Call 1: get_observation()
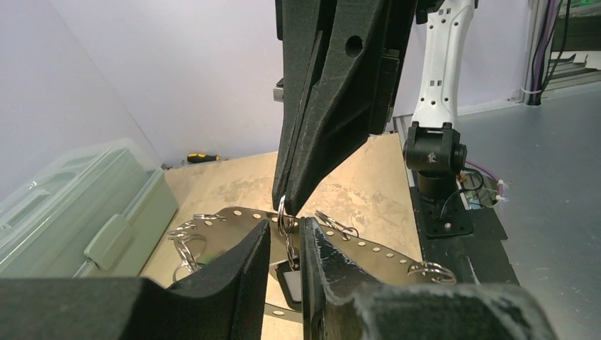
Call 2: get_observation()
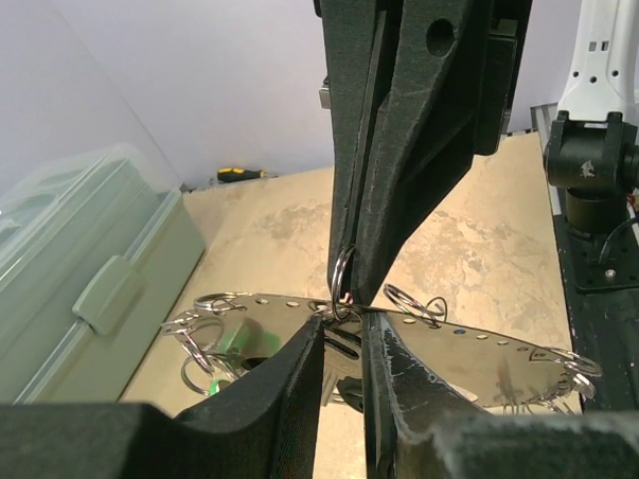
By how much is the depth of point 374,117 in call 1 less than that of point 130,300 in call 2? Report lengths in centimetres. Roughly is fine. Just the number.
44
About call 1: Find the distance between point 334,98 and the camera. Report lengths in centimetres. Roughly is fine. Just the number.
14
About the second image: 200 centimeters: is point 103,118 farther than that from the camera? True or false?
false
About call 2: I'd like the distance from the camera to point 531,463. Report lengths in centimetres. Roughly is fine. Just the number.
3
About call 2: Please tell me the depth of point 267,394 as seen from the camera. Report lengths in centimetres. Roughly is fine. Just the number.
8
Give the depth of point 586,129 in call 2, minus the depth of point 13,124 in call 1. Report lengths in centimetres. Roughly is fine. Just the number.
-20
